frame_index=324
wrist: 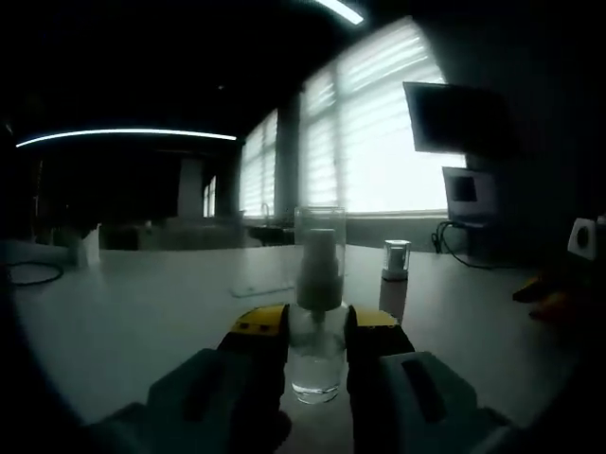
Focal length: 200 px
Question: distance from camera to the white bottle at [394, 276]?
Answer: 20.0 centimeters.

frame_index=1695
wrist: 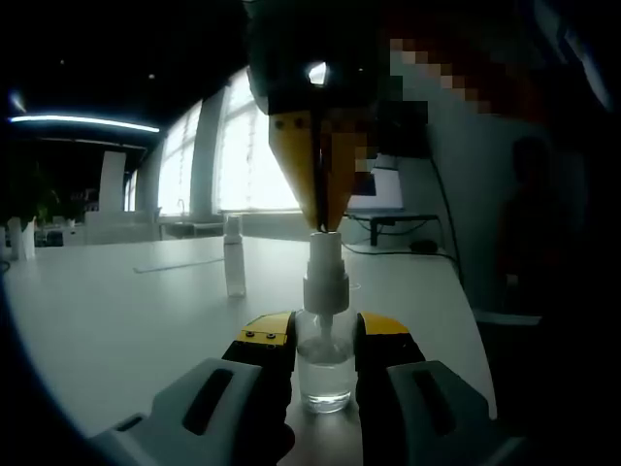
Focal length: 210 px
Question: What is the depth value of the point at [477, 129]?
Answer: 75.5 centimeters.

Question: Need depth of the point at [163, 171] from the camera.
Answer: 298.1 centimeters.

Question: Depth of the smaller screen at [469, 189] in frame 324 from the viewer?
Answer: 66.0 centimeters.

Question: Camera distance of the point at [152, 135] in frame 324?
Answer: 250.8 centimeters.

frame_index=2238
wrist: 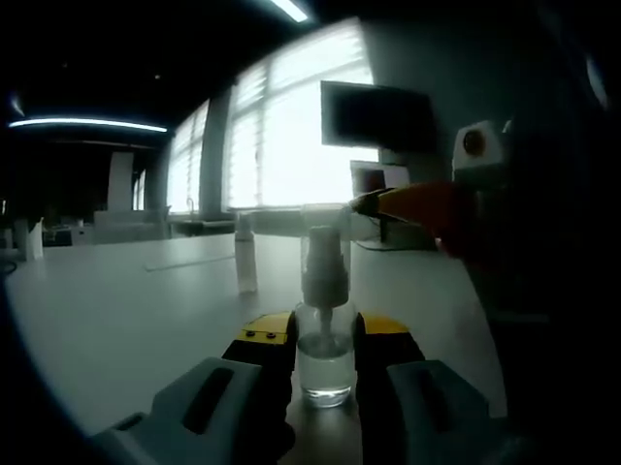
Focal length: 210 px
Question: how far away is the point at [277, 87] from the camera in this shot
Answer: 161.8 centimeters.

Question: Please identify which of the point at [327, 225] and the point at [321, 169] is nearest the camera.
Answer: The point at [327, 225].

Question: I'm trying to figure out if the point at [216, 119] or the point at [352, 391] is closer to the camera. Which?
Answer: The point at [352, 391].

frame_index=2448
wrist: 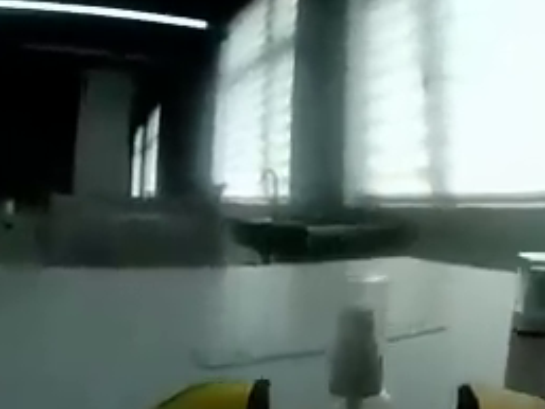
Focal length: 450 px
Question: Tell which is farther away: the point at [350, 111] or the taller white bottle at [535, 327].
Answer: The point at [350, 111].

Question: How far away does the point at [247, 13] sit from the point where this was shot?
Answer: 354.8 centimeters.

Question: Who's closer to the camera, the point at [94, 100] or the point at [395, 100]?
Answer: The point at [395, 100].

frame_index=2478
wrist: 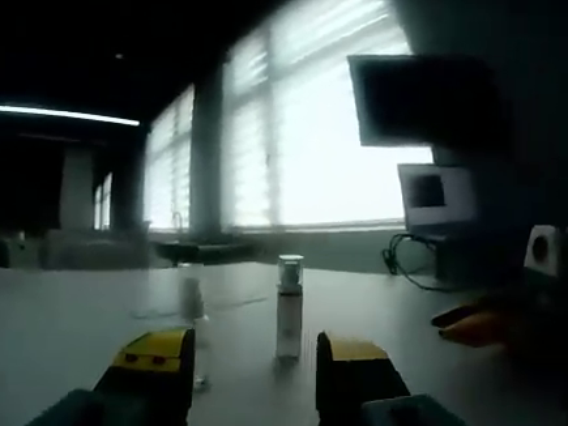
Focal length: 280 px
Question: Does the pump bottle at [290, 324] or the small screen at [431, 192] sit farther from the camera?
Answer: The small screen.

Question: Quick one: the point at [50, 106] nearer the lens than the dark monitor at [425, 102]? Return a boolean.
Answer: False

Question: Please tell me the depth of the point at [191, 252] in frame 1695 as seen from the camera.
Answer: 57.7 centimeters.

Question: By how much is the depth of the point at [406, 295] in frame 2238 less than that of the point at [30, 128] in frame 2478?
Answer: 211.1 centimeters.

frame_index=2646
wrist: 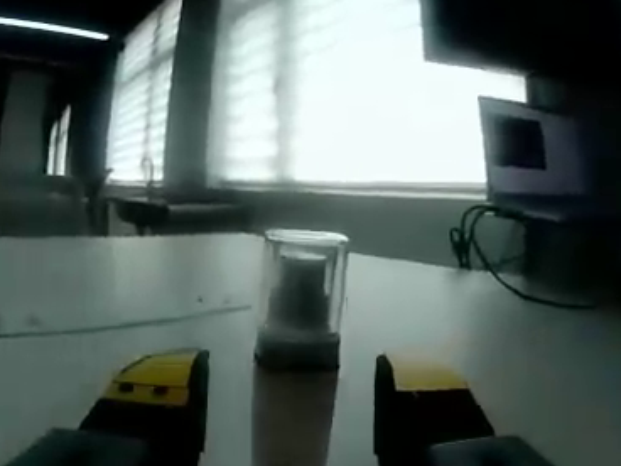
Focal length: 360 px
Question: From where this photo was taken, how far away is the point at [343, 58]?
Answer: 143.1 centimeters.

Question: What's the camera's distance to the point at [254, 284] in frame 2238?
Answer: 30.0 centimeters.

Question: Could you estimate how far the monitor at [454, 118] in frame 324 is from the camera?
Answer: 59.5 centimeters.

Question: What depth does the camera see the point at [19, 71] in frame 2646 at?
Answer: 327.3 centimeters.

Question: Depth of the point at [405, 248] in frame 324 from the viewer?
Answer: 20.4 centimeters.

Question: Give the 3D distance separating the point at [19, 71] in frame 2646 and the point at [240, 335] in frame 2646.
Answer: 531.7 centimeters.

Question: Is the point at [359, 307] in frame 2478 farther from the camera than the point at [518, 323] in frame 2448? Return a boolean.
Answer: True

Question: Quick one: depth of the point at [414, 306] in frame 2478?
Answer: 50.1 centimeters.

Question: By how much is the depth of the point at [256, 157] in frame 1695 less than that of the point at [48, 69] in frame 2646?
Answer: 185.8 centimeters.

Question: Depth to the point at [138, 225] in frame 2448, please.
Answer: 116.3 centimeters.

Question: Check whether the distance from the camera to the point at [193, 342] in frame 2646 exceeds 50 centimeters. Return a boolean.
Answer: False

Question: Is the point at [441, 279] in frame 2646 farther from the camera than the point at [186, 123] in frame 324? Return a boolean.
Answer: False

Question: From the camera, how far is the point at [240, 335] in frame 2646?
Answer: 33.0 centimeters.

